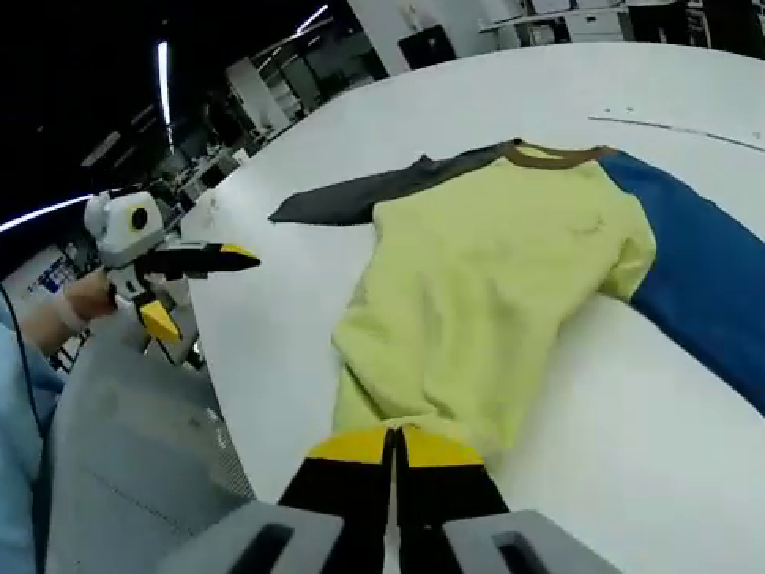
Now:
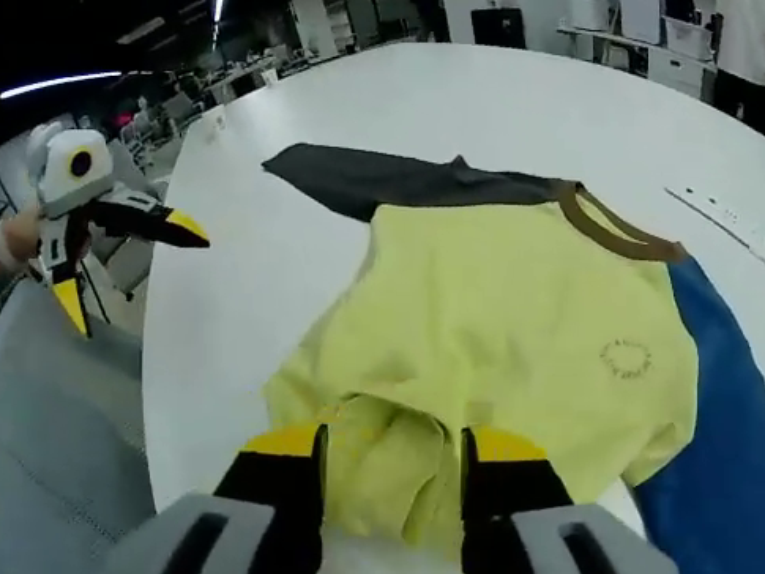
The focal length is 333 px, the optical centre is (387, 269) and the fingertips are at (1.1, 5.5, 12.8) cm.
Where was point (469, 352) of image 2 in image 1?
[471, 260]
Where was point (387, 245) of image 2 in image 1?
[389, 224]
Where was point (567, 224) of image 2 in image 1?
[514, 167]
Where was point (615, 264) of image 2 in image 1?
[558, 175]
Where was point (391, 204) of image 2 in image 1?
[384, 201]
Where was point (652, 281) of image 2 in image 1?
[589, 174]
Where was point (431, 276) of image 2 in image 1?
[427, 230]
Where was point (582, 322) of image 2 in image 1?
[543, 215]
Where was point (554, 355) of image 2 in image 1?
[532, 239]
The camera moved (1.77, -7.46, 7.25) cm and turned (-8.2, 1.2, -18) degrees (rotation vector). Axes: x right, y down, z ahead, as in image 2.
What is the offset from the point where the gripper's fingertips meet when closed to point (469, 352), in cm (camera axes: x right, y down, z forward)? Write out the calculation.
Same point in image 1: (471, 260)
Lens distortion: small
Corrected for the turn = (471, 260) rotated by (8.2, -1.2, 18) degrees = (471, 238)
Parallax in y = 238 − 352 = -114 px
Pixels from centre = 238 − 269 = -31 px
Depth = (focal length × move down − pixels from centre × move ahead) ÷ parallax = (333 × (-7.46) − (-31) × 7.25) ÷ (-114) = (-2484.18 − (-224.75)) ÷ (-114) = -2259.43 ÷ (-114) = 19.8 cm
Right of the camera ≈ 5.1 cm
Down from the camera ≈ 5.1 cm
From the fingertips = (right, down, depth) − fingertips = (5.1, 5.1, 19.8) − (1.1, 5.5, 12.8) = (4.0, -0.4, 7.0) cm
Between the fingers? no
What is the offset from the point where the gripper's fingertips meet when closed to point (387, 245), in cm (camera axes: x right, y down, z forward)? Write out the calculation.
Same point in image 1: (389, 224)
Lens distortion: small
Corrected for the turn = (389, 224) rotated by (8.2, -1.2, 18) degrees = (404, 177)
Parallax in y = 177 − 245 = -68 px
Pixels from centre = 177 − 269 = -92 px
Depth = (focal length × move down − pixels from centre × move ahead) ÷ parallax = (333 × (-7.46) − (-92) × 7.25) ÷ (-68) = (-2484.18 − (-667)) ÷ (-68) = -1817.18 ÷ (-68) = 26.7 cm
Right of the camera = (x − centre x) × depth ÷ focal length = (387 − 387) × 26.7 ÷ 333 = 0.0 cm
Down from the camera = (y − centre y) × depth ÷ focal length = (245 − 269) × 26.7 ÷ 333 = -1.9 cm
From the fingertips = (right, down, depth) − fingertips = (0.0, -1.9, 26.7) − (1.1, 5.5, 12.8) = (-1.1, -7.4, 13.9) cm
Between the fingers? no
